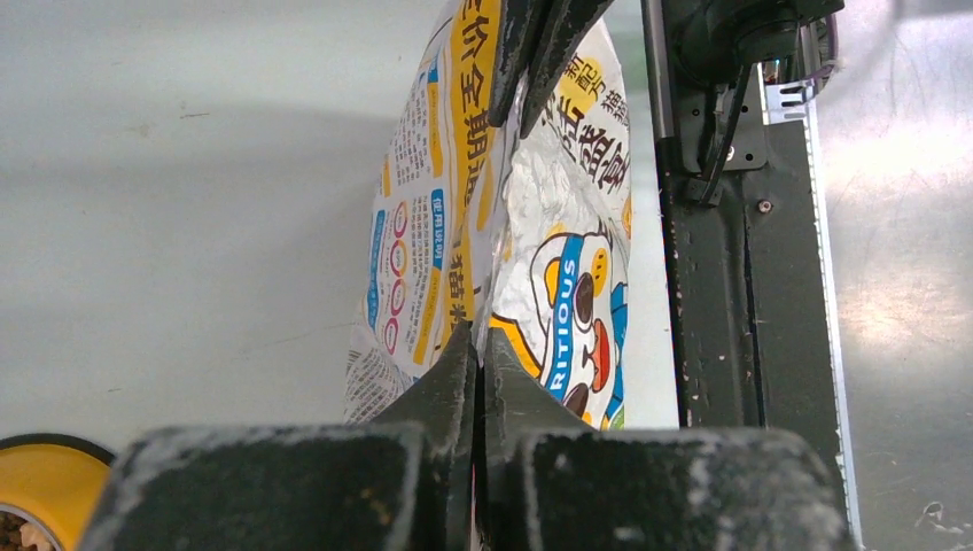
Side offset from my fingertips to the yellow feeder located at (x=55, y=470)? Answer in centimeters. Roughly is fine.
Left 34 centimeters.
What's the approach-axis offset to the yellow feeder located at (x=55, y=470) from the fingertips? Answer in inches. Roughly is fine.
2 inches.
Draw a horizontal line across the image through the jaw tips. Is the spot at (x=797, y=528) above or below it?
Below.
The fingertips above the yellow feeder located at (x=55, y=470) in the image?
Yes.
